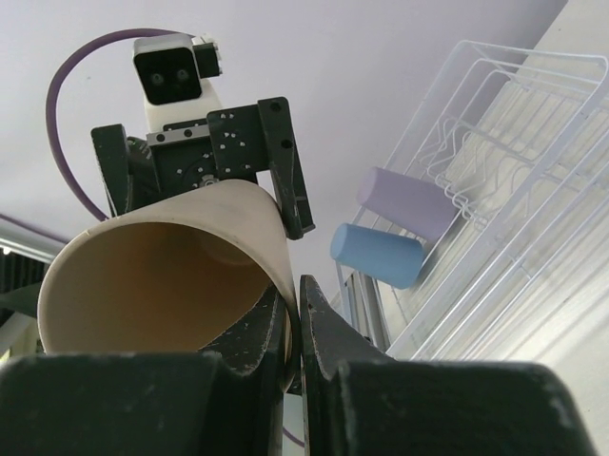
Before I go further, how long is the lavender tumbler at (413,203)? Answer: 14.1 cm
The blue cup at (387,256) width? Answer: 7.1 cm
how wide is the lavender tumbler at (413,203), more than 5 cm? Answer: yes
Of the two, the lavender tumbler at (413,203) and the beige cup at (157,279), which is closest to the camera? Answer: the beige cup
